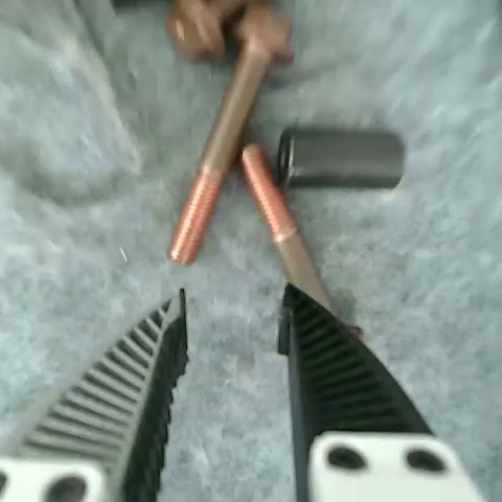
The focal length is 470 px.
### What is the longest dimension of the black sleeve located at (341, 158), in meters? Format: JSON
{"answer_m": 0.037}

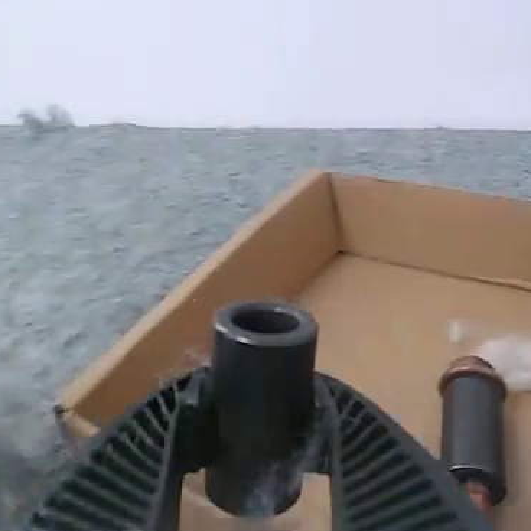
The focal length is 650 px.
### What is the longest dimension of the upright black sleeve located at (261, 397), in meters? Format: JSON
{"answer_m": 0.037}

